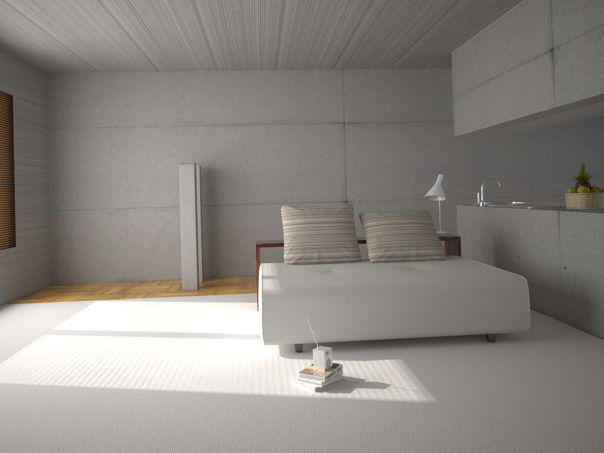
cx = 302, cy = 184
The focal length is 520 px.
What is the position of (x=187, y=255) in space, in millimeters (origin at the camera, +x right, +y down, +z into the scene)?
(-1523, 942, 6924)

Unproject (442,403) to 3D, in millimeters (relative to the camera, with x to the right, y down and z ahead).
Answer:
(817, 1272, 3029)

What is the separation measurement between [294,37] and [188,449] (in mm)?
4917

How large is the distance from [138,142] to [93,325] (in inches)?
133

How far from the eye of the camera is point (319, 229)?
5.39 m

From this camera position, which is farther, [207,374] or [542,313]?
[542,313]

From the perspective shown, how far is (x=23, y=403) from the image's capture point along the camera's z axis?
10.6 feet

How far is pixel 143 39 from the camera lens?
247 inches

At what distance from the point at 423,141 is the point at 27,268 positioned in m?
5.97

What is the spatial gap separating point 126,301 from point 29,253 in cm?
176

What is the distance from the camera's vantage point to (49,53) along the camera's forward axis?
6765mm

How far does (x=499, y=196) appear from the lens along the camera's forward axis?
27.1 ft

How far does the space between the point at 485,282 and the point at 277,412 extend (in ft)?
6.69

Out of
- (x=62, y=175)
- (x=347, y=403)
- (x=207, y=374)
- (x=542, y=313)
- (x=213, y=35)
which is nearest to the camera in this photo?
(x=347, y=403)

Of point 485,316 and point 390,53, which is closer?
point 485,316

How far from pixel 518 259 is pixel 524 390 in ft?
8.54

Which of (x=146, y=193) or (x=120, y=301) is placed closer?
(x=120, y=301)

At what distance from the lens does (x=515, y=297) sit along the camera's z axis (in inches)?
163

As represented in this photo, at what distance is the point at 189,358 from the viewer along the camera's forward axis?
13.2 feet

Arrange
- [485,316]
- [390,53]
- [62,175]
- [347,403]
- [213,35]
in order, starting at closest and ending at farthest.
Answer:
1. [347,403]
2. [485,316]
3. [213,35]
4. [390,53]
5. [62,175]

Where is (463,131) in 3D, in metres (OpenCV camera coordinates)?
(2.16, -0.71, 6.95)

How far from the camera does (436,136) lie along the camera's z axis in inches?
323

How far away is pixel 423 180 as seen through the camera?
8171mm
